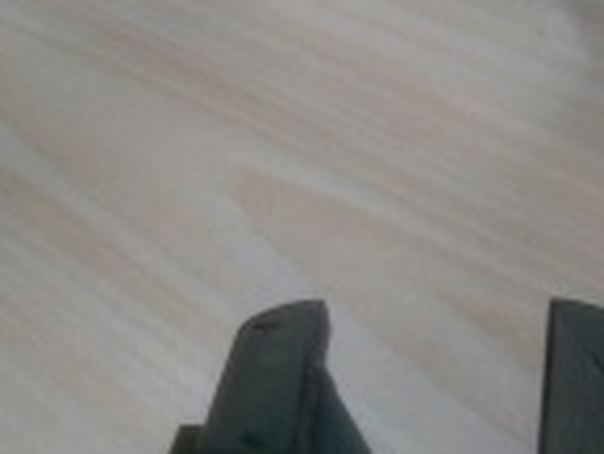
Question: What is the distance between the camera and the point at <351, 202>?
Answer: 6.4 in

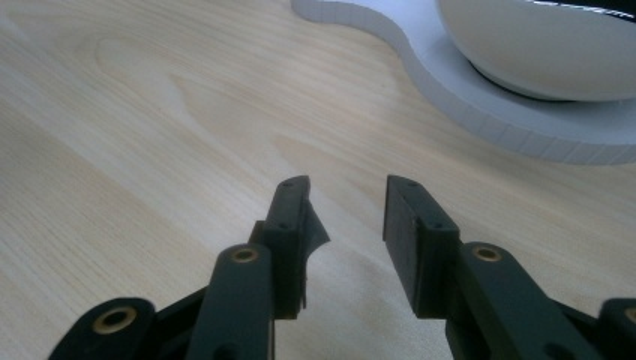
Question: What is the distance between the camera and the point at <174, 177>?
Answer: 6.2 in

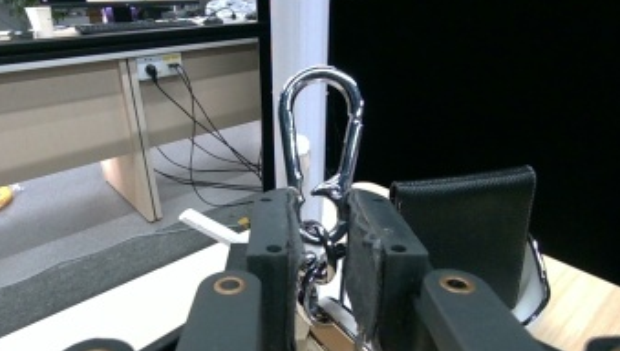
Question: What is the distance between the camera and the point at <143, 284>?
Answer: 14.5 in

